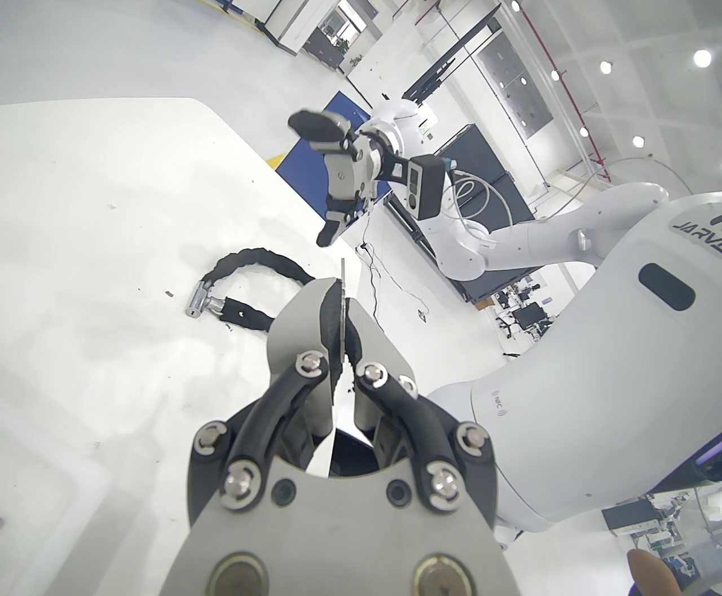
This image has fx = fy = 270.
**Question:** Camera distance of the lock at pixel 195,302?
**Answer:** 33.3 cm.

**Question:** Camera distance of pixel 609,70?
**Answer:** 362.5 cm.

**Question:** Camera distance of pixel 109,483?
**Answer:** 20.0 cm.

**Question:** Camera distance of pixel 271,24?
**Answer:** 358.3 cm.

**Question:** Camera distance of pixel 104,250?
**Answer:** 29.9 cm.

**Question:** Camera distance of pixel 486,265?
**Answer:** 52.5 cm.

